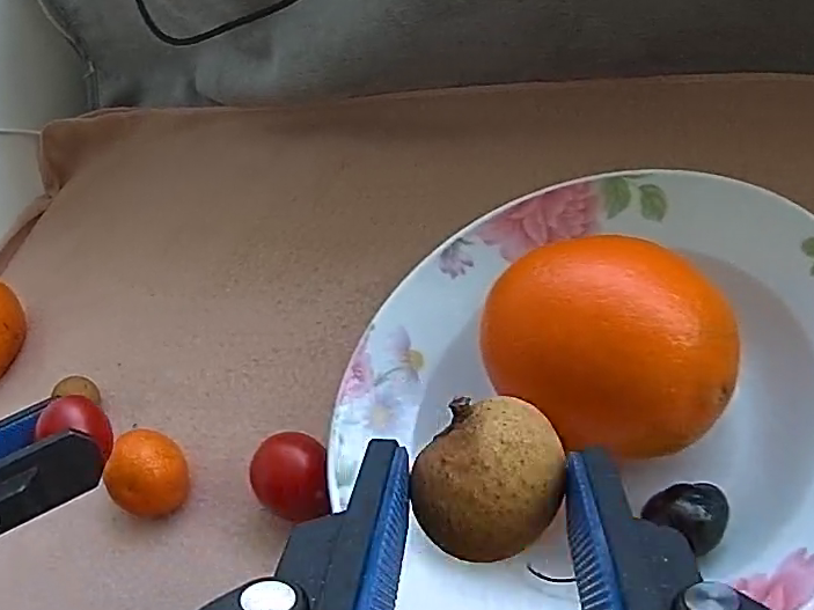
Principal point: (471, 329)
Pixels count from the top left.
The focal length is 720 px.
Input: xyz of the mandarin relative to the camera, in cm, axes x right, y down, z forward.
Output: [-13.2, 7.4, 25.4]
